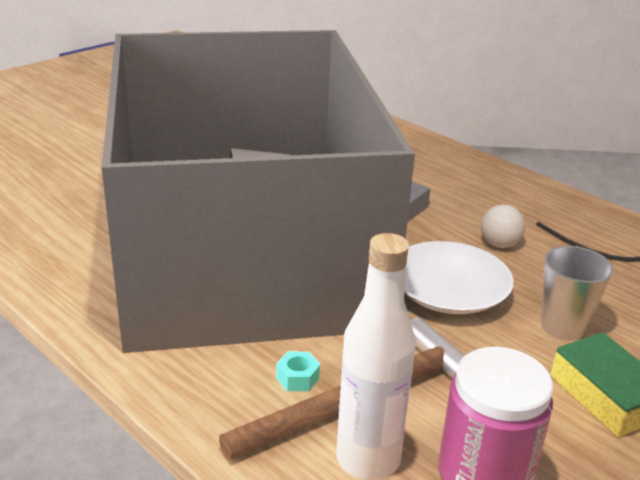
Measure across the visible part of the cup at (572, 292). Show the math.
Physical span ≈ 6.1 cm
Edge pixels: (543, 291), (602, 295)
Span in pixels = √((602 − 543)² + (295 − 291)²) = 59 px
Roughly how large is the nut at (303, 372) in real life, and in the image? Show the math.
Physical span ≈ 4.3 cm
Edge pixels: (277, 372), (319, 372)
Span in pixels = 319 − 277 = 42 px
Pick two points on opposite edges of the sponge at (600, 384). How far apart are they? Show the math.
Physical span ≈ 7.3 cm
Edge pixels: (582, 404), (629, 354)
Span in pixels = √((629 − 582)² + (404 − 354)²) = 69 px
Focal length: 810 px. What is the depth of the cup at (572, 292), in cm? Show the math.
Distance from the camera = focal length × physical span ÷ span in pixels = 810 × 6.1 ÷ 59 = 83.7 cm
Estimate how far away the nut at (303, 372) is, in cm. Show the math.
Distance from the camera = focal length × physical span ÷ span in pixels = 810 × 4.3 ÷ 42 = 82.9 cm
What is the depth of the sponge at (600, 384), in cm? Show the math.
Distance from the camera = focal length × physical span ÷ span in pixels = 810 × 7.3 ÷ 69 = 85.7 cm
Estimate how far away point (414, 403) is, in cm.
81.3
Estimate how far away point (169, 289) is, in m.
0.829
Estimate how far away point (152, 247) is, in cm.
80.0
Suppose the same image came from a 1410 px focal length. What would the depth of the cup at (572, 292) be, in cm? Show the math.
Distance from the camera = focal length × physical span ÷ span in pixels = 1410 × 6.1 ÷ 59 = 145.8 cm
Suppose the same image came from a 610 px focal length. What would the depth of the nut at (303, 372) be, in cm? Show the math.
Distance from the camera = focal length × physical span ÷ span in pixels = 610 × 4.3 ÷ 42 = 62.5 cm
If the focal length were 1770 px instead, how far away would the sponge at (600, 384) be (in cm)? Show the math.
Distance from the camera = focal length × physical span ÷ span in pixels = 1770 × 7.3 ÷ 69 = 187.3 cm
